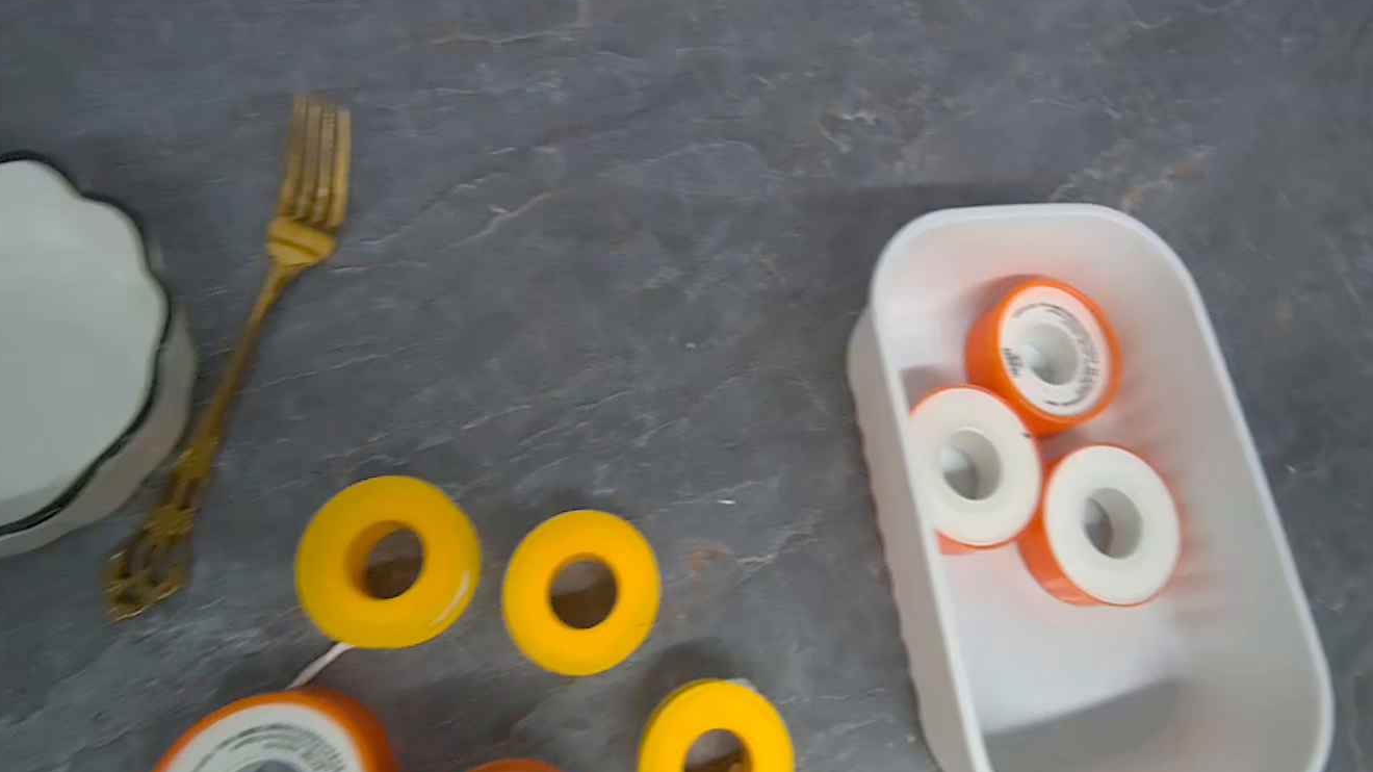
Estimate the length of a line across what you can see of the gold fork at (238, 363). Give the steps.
Real size ≈ 21.3 cm
Edges: (137, 615), (341, 108)
Size in pixels = sqrt((341 - 137)^2 + (615 - 108)^2) = 547 px
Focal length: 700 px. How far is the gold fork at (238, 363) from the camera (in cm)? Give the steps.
Distance from the camera = focal length * real size / size in pixels = 700 * 21.3 / 547 = 27.3 cm
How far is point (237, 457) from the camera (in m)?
0.275
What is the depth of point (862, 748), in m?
0.298
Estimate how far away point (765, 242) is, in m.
0.356
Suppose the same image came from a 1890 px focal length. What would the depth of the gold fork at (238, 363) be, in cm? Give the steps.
Distance from the camera = focal length * real size / size in pixels = 1890 * 21.3 / 547 = 73.6 cm
